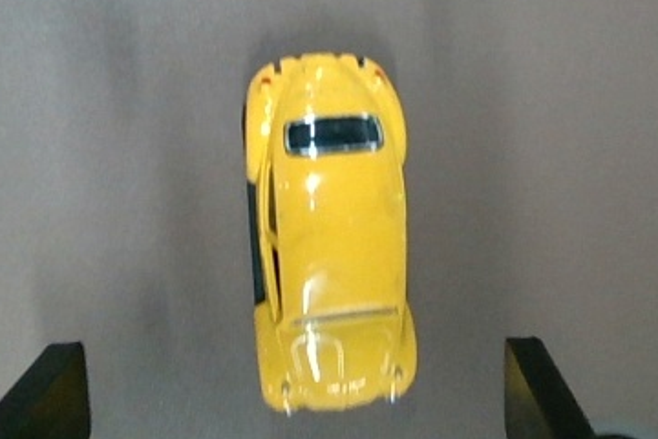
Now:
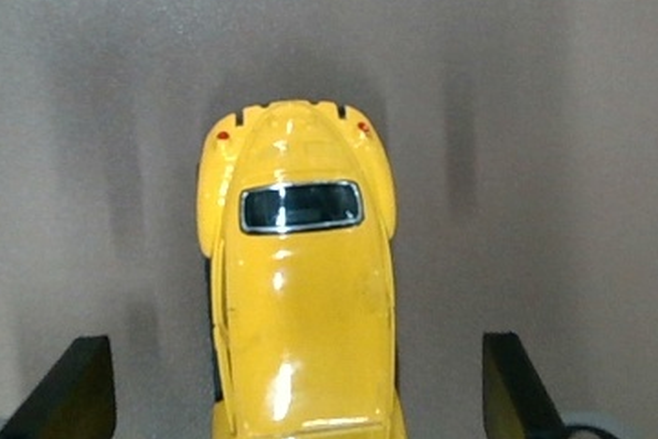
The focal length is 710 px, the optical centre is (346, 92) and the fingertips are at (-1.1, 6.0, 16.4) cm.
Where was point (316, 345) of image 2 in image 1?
[344, 246]
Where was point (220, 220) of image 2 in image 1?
[266, 147]
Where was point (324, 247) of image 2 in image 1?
[350, 167]
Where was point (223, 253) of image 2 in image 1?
[270, 172]
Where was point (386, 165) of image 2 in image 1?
[398, 105]
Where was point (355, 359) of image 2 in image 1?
[376, 257]
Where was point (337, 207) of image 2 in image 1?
[361, 136]
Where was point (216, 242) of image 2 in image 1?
[263, 165]
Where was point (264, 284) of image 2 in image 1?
[302, 196]
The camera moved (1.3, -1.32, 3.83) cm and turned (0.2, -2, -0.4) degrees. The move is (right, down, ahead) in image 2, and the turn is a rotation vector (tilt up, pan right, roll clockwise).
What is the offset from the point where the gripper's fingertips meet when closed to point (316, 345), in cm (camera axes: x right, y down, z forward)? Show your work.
Same point in image 1: (344, 246)
Lens distortion: small
With the camera's turn undone = (344, 246) rotated by (-0.2, 2, 0.4) degrees = (368, 249)
Parallax in y = 249 - 345 = -96 px
Pixels from centre = 249 - 92 = 157 px
Depth = (focal length × move down - pixels from centre × move ahead) / parallax = (710 × (-1.32) - 157 × 3.83) / (-96) = (-937.2 - 601.31) / (-96) = -1538.51 / (-96) = 16.0 cm
Right of the camera = (x - centre x) × depth / focal length = (316 - 346) × 16.0 / 710 = -0.7 cm
Down from the camera = (y - centre y) × depth / focal length = (345 - 92) × 16.0 / 710 = 5.7 cm
Offset = (right, down, depth) - fingertips = (-0.7, 5.7, 16.0) - (-1.1, 6.0, 16.4) = (0.4, -0.3, -0.4) cm
Would the fingertips close on that exact spot? yes
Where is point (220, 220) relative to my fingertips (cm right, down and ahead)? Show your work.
Same point in image 1: (266, 147)
Lens distortion: small
With the camera's turn undone = (266, 147) rotated by (-0.2, 2, 0.4) degrees = (291, 149)
Parallax in x = 291 - 220 = 71 px
Pixels from centre = 291 - 346 = -55 px
Depth = (focal length × move right - pixels from centre × move ahead) / parallax = (710 × 1.3 - (-55) × 3.83) / 71 = (923 - (-210.65)) / 71 = 1133.65 / 71 = 16.0 cm
Right of the camera = (x - centre x) × depth / focal length = (220 - 346) × 16.0 / 710 = -2.8 cm
Down from the camera = (y - centre y) × depth / focal length = (220 - 92) × 16.0 / 710 = 2.9 cm
Offset = (right, down, depth) - fingertips = (-2.8, 2.9, 16.0) - (-1.1, 6.0, 16.4) = (-1.7, -3.1, -0.4) cm
Would the fingertips close on that exact spot? no
